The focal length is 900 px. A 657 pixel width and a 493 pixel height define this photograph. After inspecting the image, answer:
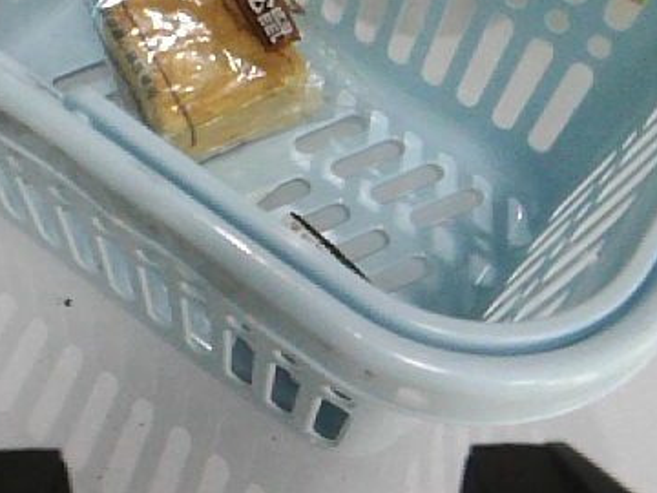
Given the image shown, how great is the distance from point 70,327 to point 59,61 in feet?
0.451

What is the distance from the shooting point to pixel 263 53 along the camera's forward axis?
390 millimetres

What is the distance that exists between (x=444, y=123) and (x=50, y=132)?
10.58 inches

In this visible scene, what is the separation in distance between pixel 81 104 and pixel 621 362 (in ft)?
0.432

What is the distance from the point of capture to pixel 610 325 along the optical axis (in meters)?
0.199

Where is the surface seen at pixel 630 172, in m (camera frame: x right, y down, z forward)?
(0.094, -0.023, 0.294)

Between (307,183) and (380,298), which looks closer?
(380,298)

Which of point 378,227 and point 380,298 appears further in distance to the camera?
point 378,227

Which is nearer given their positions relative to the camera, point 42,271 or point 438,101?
point 42,271

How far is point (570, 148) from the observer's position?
0.400 m

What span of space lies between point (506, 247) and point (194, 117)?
15.3 centimetres

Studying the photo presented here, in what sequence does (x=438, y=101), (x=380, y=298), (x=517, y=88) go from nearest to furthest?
(x=380, y=298), (x=517, y=88), (x=438, y=101)

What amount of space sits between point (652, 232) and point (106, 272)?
0.670 feet

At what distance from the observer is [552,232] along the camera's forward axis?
0.364 metres

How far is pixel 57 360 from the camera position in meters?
0.367

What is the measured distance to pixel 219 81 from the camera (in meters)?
0.382

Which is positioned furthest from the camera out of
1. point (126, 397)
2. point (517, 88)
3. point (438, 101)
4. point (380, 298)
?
point (438, 101)

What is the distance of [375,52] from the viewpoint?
17.17 inches

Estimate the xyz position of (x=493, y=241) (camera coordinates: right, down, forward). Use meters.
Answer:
(0.075, -0.002, 0.418)

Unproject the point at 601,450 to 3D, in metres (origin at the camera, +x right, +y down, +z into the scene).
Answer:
(0.113, 0.085, 0.387)

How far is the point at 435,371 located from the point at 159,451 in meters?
0.202

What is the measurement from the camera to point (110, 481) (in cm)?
34.8

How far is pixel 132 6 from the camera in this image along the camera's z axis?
38.3 centimetres
